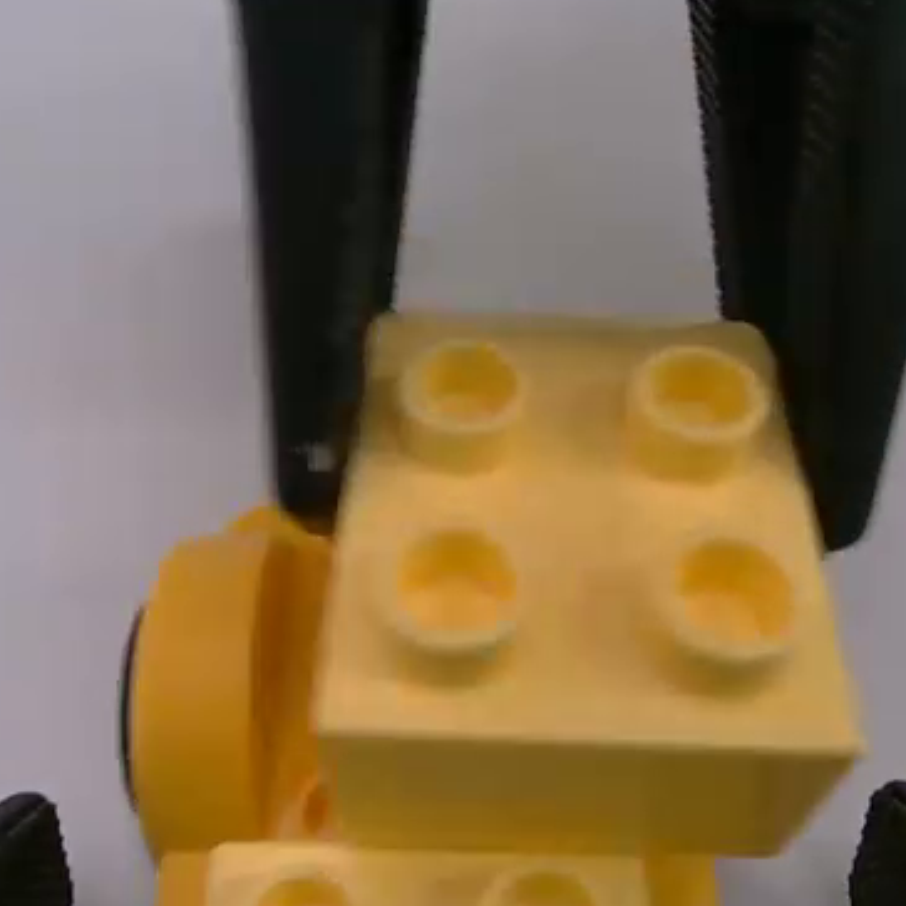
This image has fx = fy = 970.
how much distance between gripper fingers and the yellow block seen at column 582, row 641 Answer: roughly 4.2 centimeters
